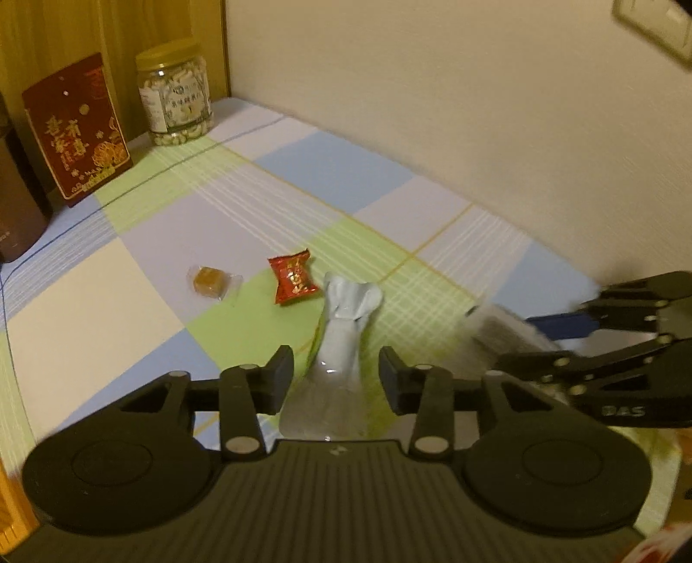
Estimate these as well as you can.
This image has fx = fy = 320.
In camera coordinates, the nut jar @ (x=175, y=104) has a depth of 33.9 centimetres.
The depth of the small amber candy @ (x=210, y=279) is 23.2 centimetres.
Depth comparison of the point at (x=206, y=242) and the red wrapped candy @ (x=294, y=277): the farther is the point at (x=206, y=242).
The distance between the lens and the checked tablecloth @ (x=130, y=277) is 24.2 centimetres.
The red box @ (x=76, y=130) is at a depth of 25.3 centimetres.
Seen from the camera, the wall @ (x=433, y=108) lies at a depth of 29.8 centimetres.
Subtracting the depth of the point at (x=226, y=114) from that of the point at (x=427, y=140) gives -11.7 centimetres.
